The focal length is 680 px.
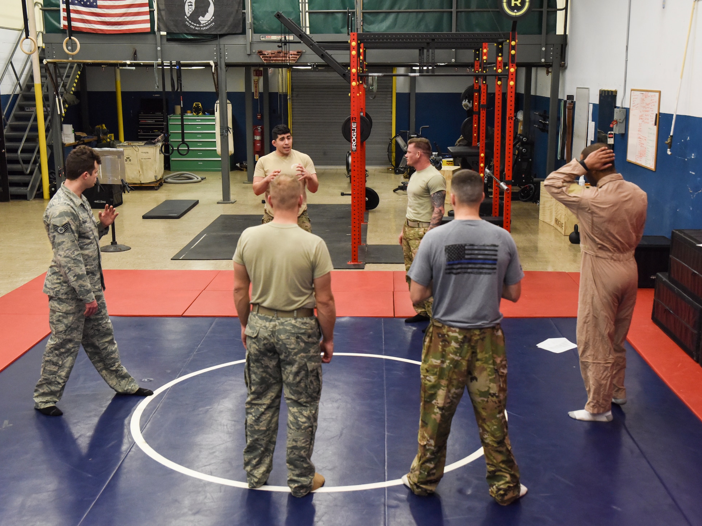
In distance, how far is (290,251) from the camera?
3.46m

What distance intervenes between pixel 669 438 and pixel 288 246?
114 inches

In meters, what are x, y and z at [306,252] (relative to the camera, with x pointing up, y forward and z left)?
(0.05, 3.47, 0.23)

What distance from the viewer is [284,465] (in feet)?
13.6

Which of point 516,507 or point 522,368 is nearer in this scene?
point 516,507

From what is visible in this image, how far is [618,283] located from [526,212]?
8466mm

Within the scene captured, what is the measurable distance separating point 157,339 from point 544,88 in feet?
39.7

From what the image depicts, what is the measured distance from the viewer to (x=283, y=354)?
3.55m

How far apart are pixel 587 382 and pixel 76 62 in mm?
11187

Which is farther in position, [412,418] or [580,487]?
[412,418]

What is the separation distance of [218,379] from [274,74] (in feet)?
50.2

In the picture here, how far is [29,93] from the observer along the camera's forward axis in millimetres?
15275

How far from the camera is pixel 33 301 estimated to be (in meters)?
7.33

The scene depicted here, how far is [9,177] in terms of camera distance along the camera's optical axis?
1442 cm

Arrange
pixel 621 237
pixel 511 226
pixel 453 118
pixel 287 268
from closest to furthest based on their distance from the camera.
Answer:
pixel 287 268, pixel 621 237, pixel 511 226, pixel 453 118

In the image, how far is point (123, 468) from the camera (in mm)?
4121

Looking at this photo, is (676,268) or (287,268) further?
(676,268)

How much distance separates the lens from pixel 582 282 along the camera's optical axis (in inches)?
182

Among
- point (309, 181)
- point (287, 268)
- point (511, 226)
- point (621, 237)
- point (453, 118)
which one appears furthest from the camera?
point (453, 118)

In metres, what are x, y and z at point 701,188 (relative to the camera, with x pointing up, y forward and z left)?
(0.80, 7.26, -3.75)

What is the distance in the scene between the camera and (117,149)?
41.6 ft

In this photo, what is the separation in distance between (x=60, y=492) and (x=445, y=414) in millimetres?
2248

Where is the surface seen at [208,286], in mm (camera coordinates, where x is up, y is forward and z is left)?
(-278, 7903, 1659)
